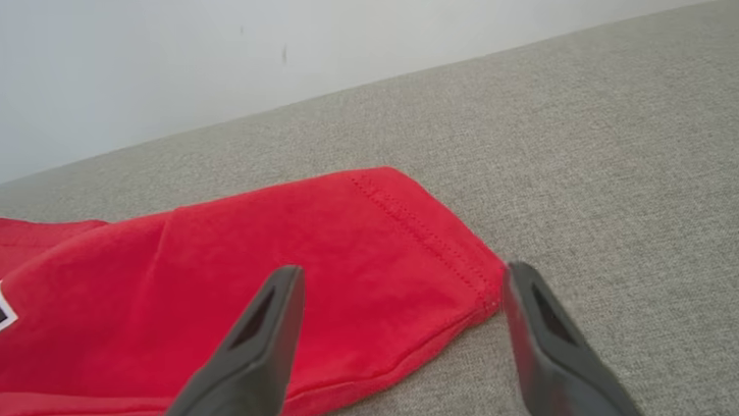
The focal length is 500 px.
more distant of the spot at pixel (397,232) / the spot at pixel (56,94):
the spot at pixel (56,94)
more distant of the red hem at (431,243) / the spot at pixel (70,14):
the spot at pixel (70,14)
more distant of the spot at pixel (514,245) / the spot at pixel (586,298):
the spot at pixel (514,245)
